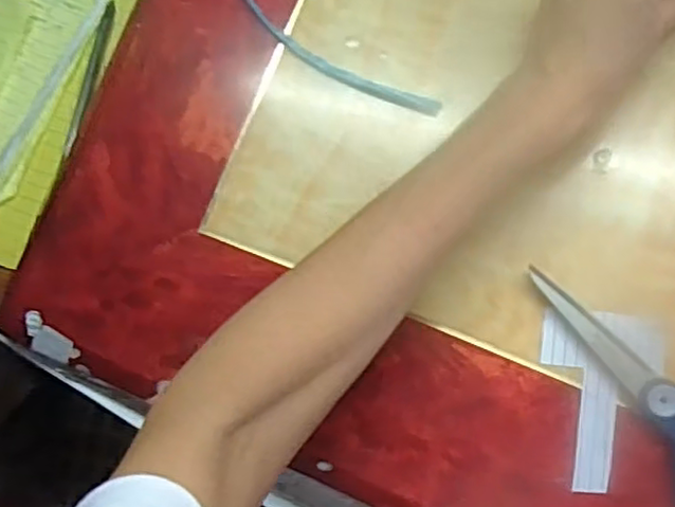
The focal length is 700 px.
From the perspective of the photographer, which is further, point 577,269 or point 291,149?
point 291,149

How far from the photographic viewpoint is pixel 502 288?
37.3 cm

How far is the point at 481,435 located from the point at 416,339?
0.063m

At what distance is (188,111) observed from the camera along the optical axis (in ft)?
1.407

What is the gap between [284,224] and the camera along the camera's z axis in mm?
406

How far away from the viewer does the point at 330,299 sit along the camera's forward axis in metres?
0.300

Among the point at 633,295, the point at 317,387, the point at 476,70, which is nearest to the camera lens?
the point at 317,387

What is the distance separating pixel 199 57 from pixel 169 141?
54 millimetres

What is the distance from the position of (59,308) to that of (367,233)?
0.210 metres

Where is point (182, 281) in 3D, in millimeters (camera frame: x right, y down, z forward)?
(-87, 17, 409)

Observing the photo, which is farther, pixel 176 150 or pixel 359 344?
pixel 176 150

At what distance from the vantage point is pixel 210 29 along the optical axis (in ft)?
1.426

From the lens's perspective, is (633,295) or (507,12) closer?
(633,295)

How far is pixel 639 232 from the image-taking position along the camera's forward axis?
35.9 cm

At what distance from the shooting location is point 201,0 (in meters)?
0.440

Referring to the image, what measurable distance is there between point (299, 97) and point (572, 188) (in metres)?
0.165

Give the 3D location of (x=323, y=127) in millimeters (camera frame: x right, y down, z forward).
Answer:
(-6, -72, 411)

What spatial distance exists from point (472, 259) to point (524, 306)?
38 millimetres

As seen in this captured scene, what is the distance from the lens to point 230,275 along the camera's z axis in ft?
1.328

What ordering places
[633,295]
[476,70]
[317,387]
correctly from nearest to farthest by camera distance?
[317,387] → [633,295] → [476,70]

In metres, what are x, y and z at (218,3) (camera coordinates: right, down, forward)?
(-0.069, -0.149, 0.436)

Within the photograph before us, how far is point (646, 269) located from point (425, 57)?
0.565ft

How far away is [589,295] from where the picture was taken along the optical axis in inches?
14.13
